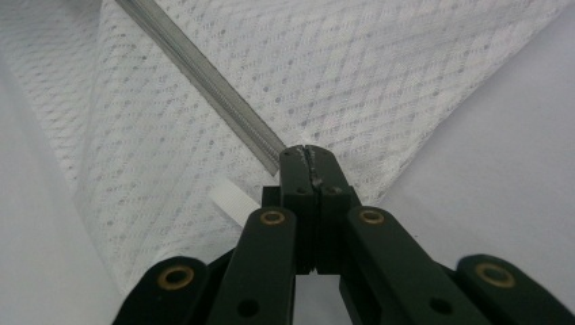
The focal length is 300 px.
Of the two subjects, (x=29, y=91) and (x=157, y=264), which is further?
(x=29, y=91)

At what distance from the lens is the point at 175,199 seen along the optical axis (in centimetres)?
10.1

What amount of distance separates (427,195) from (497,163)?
2.8 cm

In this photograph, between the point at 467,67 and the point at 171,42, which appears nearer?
the point at 467,67

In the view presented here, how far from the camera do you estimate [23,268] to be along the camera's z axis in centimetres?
12.2

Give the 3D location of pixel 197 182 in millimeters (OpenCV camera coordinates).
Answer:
(-31, 7, 103)

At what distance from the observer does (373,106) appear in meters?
0.102

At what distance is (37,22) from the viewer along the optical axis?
0.177 m

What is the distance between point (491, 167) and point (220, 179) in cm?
9.7

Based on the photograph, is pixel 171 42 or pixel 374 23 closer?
pixel 374 23

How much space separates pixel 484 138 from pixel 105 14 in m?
0.184

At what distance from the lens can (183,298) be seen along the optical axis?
51 mm

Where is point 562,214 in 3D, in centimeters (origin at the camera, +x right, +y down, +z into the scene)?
(9.0, 1.7, 9.6)

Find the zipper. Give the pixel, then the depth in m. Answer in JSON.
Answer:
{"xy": [204, 79], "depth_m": 0.125}

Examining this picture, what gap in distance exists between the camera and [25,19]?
0.180 m

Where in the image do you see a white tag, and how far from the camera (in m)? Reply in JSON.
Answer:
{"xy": [231, 199], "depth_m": 0.096}

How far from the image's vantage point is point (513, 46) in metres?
0.112

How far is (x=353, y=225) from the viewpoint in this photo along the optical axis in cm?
6.6

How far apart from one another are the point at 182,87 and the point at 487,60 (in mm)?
117
